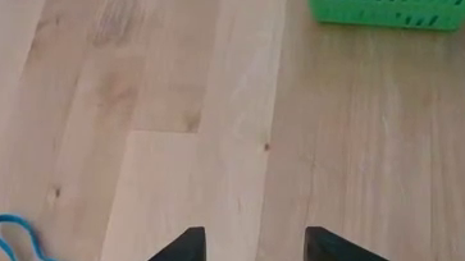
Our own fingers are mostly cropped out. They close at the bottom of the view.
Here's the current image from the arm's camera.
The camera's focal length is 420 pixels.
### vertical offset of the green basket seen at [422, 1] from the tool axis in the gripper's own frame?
Up 0.071 m

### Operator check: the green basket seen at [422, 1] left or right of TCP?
right

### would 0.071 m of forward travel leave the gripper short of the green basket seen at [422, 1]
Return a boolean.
True

